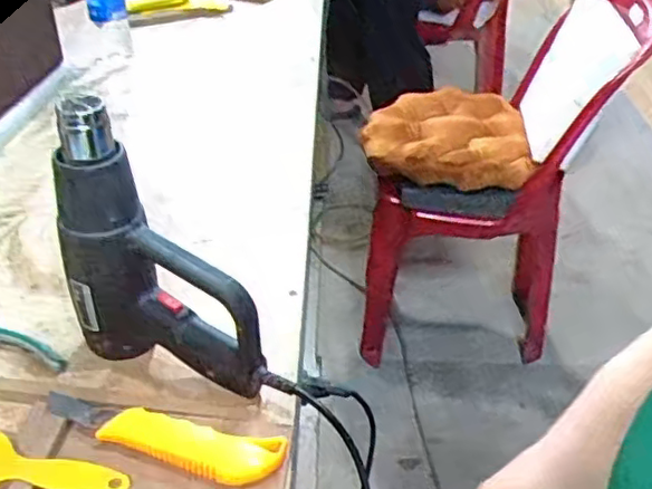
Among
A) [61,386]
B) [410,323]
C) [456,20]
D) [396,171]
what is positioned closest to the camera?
[61,386]

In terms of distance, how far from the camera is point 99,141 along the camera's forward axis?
0.521 metres

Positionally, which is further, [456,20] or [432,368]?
[456,20]

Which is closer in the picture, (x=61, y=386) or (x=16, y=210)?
(x=61, y=386)

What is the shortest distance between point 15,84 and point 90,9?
0.587 ft

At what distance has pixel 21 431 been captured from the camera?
0.556 metres

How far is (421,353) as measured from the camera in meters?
1.843

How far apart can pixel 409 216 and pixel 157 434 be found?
1.041 metres

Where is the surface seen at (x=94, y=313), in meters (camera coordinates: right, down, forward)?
(-0.190, 0.056, 0.587)

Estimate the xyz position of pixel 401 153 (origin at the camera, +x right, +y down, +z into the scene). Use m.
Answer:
(0.155, -0.187, 1.495)

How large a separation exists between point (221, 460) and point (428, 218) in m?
1.053

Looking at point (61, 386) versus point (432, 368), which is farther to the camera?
point (432, 368)

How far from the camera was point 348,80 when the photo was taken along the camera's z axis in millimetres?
2555

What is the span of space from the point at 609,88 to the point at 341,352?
84.4 centimetres

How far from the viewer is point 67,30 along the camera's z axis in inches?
46.23

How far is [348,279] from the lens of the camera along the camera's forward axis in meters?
2.142

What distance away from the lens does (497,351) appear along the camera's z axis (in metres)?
1.806

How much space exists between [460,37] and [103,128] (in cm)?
215.0

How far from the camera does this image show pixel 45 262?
2.362 ft

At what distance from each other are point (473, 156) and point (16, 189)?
938 mm

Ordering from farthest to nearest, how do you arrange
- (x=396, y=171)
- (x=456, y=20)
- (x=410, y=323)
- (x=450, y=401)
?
(x=456, y=20) > (x=410, y=323) > (x=450, y=401) > (x=396, y=171)

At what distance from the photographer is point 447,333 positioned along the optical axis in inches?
73.95

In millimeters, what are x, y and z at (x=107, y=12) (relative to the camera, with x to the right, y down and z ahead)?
(-353, -375, 1159)
